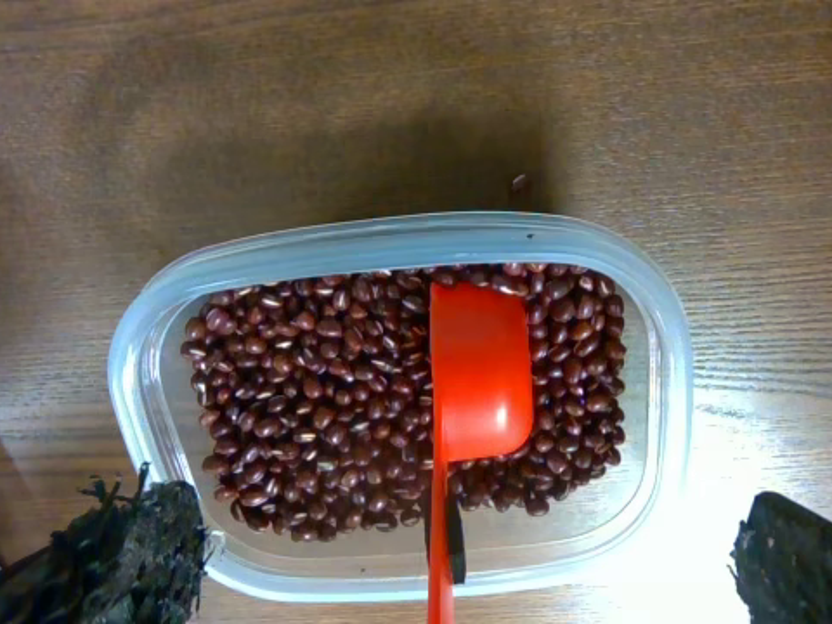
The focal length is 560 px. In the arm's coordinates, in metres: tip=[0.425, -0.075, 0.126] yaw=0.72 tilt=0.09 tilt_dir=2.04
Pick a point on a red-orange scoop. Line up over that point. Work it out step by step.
Red-orange scoop: at (477, 318)
Where the gripper would land: (474, 353)
Error right in the image ≈ 0.001 m
Error up in the image ≈ 0.009 m
Image right, in the arm's axes = (cos(yaw), sin(yaw)) = (cos(0.72), sin(0.72)) = (0.752, 0.659)
Image up, in the arm's axes = (-sin(yaw), cos(yaw)) = (-0.659, 0.752)
Move = error right × image right + error up × image up = 0.001 × (0.752, 0.659) + 0.009 × (-0.659, 0.752) = (-0.005, 0.007) m
New position = tip + move = (0.425, -0.075) + (-0.005, 0.007) = (0.420, -0.068) m
Distance to move = √((-0.005)² + 0.007²) = 0.009 m
Already lined up (within 0.02 m)? 0.009 < 0.02, so yes
